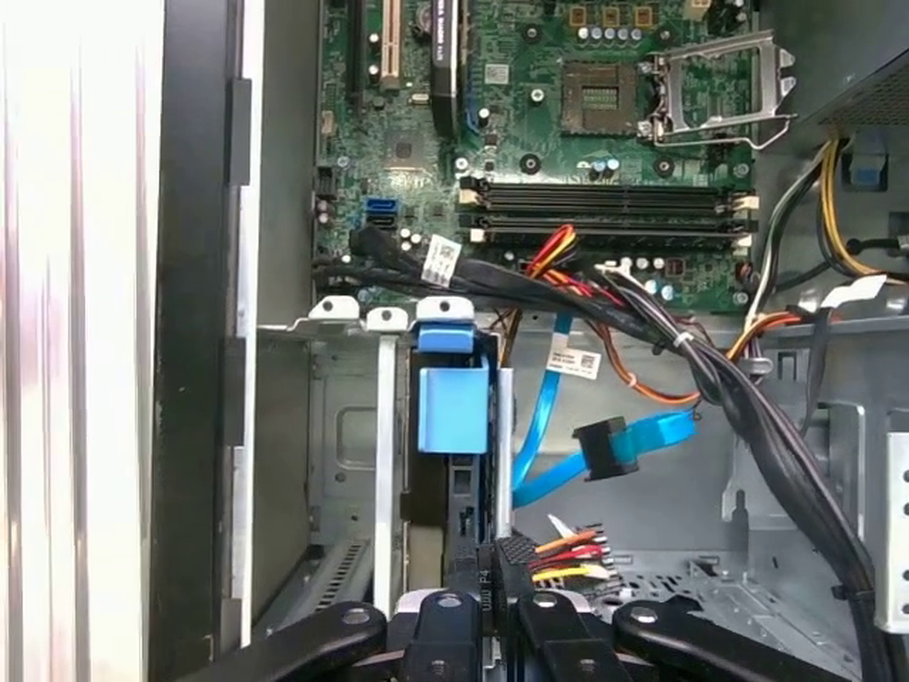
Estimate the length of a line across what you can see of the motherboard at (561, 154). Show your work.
True span ≈ 24.3 cm
Edges: (319, 153), (752, 156)
Apparent span = √((752 − 319)² + (156 − 153)²) = 433 px
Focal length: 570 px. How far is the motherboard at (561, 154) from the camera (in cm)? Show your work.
Depth = focal length × true span / apparent span = 570 × 24.3 / 433 = 32.0 cm
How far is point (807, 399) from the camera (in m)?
0.241
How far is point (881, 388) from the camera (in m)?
0.217
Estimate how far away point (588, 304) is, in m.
0.254
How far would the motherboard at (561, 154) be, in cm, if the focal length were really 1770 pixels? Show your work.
Depth = focal length × true span / apparent span = 1770 × 24.3 / 433 = 99.3 cm
